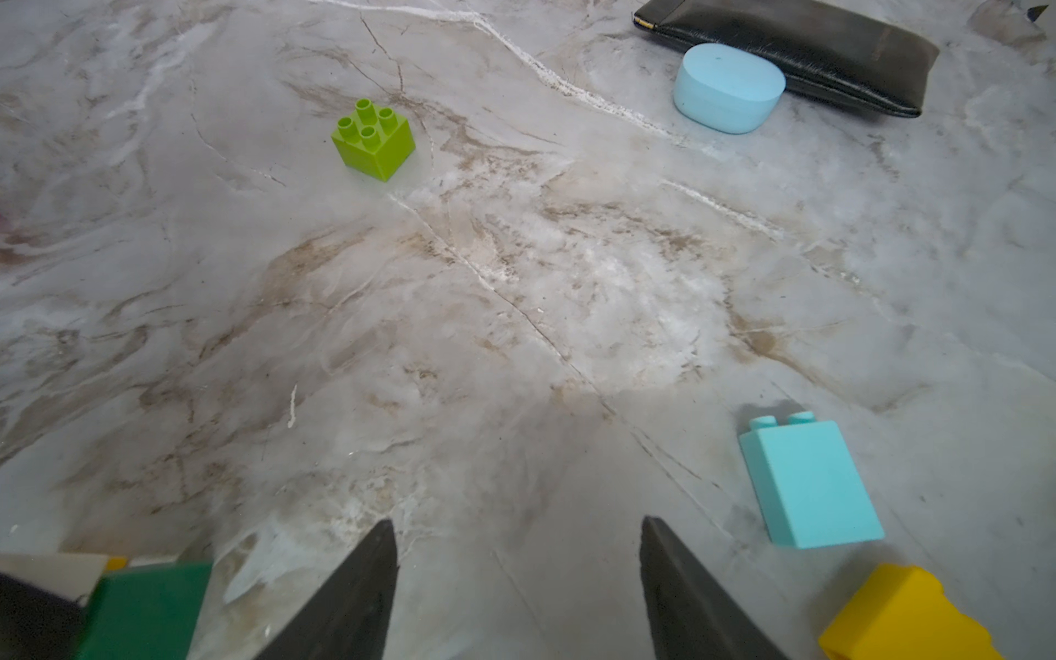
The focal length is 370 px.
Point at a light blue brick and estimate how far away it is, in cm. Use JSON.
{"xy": [808, 485], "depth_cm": 13.5}
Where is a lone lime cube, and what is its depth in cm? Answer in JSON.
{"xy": [374, 143], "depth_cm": 20.4}
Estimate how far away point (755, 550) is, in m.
0.141
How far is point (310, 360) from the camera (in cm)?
17.4
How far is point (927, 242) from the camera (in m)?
0.196
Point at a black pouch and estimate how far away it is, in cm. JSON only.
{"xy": [800, 51], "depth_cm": 22.1}
